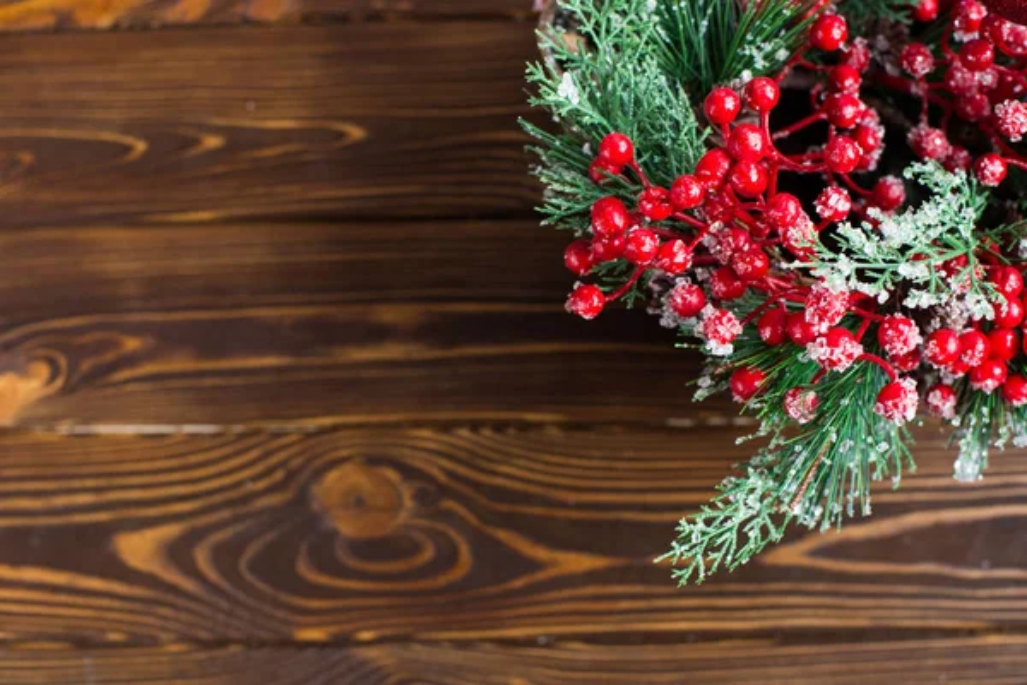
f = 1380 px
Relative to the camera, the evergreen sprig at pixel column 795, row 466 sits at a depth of 51.5 centimeters.
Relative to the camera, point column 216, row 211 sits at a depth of 67.9 centimeters.
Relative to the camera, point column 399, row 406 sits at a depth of 67.3 centimeters.
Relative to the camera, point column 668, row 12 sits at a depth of 53.7 centimeters.
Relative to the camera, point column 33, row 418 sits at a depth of 68.2 centimeters.
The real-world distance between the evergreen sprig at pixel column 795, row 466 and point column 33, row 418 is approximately 38.1 centimeters.
